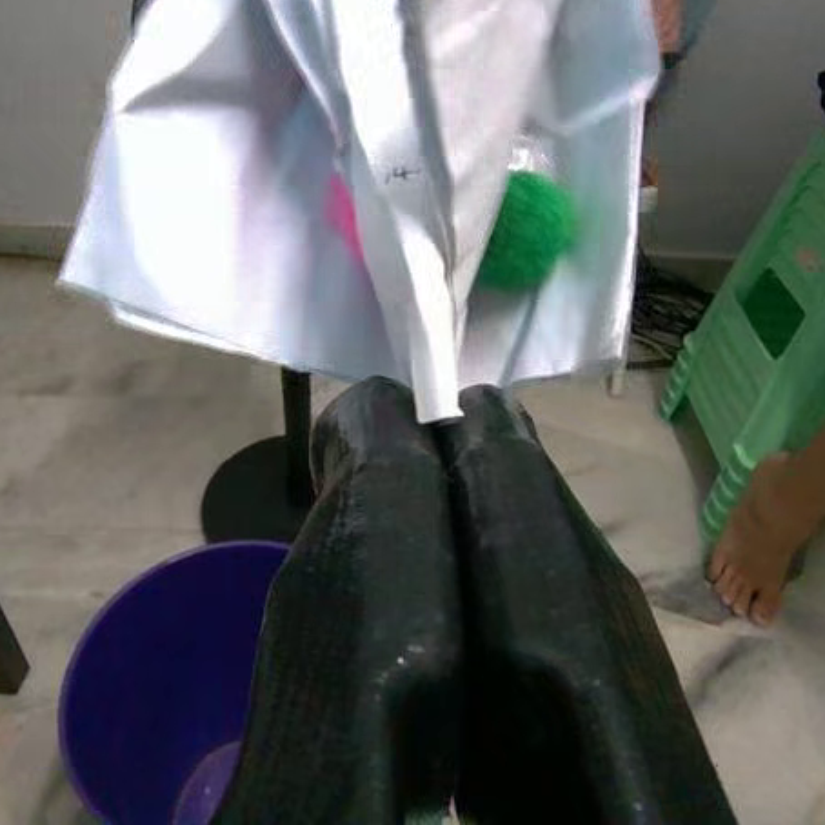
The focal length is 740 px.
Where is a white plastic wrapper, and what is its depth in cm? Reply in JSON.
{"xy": [251, 39], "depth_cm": 11.8}
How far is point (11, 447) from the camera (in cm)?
115.5
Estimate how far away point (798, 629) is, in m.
0.97
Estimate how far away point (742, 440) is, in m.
1.01
